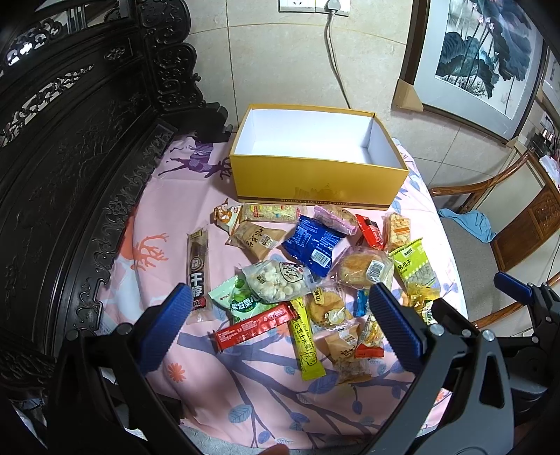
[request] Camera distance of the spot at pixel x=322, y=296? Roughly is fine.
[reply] 301 mm
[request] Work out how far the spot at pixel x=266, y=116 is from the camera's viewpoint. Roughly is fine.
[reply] 494 mm
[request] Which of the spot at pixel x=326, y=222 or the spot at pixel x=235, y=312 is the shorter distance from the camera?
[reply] the spot at pixel x=235, y=312
